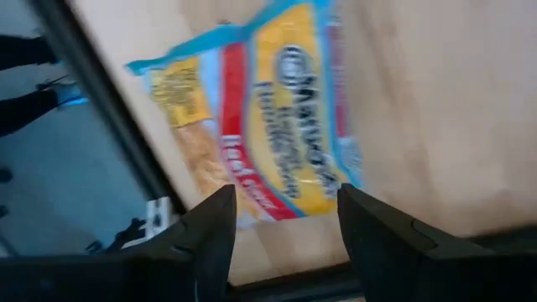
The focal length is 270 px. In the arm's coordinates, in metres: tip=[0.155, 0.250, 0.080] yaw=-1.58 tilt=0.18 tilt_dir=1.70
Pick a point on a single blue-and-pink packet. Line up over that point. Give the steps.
Single blue-and-pink packet: pixel (281, 137)
Where the gripper would land: (301, 150)
Error right in the image ≈ -0.011 m
Error up in the image ≈ 0.008 m
Image right, in the arm's axes = (cos(yaw), sin(yaw)) = (cos(-1.58), sin(-1.58)) = (-0.009, -1.000)
Image up, in the arm's axes = (-sin(yaw), cos(yaw)) = (1.000, -0.009)
Move = error right · image right + error up · image up = -0.011 · (-0.009, -1.000) + 0.008 · (1.000, -0.009) = (0.008, 0.011) m
New position = tip + move = (0.155, 0.250) + (0.008, 0.011) = (0.163, 0.261) m
Length of the move = √(0.008² + 0.011²) = 0.014 m
Lined up before moving (within 0.02 m)? 0.014 < 0.02, so yes
